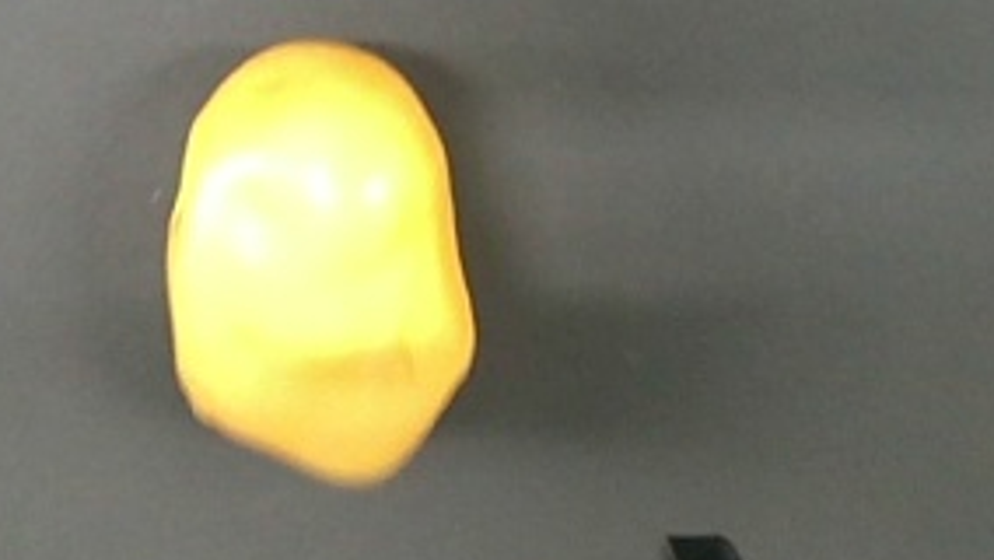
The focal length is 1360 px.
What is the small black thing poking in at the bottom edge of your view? It looks like the tip of one of my gripper's fingers.
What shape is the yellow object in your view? It is a smooth, lumpy oval that tapers to a blunt point at the bottom.
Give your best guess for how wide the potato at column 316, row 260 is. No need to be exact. 2 in.
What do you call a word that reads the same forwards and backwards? A palindrome
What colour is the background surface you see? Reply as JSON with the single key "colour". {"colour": "grey"}
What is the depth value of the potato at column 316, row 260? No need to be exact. 10 in.
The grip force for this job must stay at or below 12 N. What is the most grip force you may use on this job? I may use at most 12 N of grip force.
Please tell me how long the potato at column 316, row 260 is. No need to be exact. 4 in.
